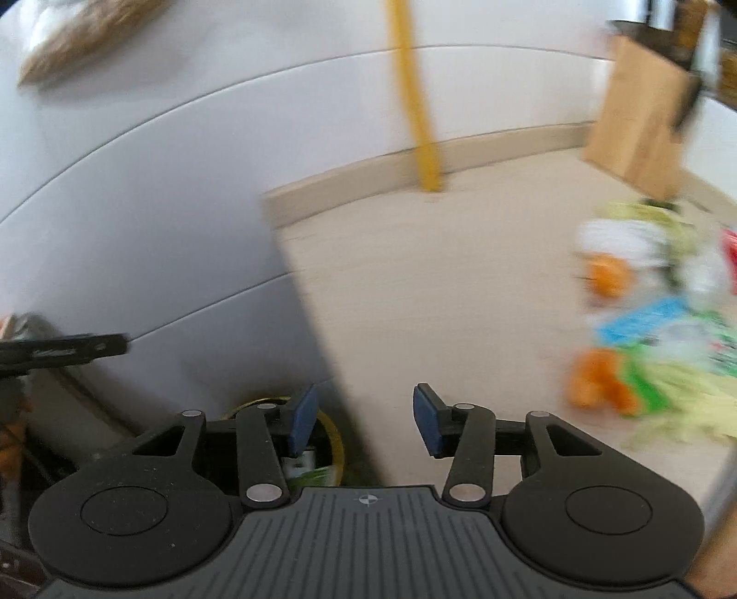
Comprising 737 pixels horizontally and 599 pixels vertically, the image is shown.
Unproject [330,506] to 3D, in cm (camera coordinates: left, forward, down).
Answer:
(0.7, 5.3, 3.4)

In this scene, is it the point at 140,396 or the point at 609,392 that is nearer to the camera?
the point at 609,392

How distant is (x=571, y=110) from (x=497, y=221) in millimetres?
331

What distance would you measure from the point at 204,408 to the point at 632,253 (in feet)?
2.078

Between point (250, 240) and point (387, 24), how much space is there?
29.9 cm

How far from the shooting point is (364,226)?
0.347 meters

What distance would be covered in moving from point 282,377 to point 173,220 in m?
0.318

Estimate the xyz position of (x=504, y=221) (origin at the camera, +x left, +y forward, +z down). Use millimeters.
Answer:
(-138, 320, -91)

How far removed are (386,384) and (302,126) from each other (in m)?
0.281

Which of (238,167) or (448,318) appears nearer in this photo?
(448,318)

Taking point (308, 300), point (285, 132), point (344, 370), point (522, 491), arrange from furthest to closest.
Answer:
1. point (285, 132)
2. point (308, 300)
3. point (344, 370)
4. point (522, 491)

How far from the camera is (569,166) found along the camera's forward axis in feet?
1.324

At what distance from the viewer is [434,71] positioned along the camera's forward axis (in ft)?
1.079

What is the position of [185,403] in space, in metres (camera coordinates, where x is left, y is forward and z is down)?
(0.307, 0.511, 0.154)

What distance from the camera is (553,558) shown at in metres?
0.037

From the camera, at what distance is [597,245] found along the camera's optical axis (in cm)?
24.6

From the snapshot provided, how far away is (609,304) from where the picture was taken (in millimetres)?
220

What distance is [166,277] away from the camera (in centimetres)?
37.1

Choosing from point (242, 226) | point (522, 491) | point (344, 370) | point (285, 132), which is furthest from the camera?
point (242, 226)

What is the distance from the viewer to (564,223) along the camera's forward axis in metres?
0.307

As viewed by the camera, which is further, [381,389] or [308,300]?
[308,300]

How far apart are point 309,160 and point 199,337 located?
28.3 cm

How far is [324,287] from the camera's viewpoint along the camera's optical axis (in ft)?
0.951
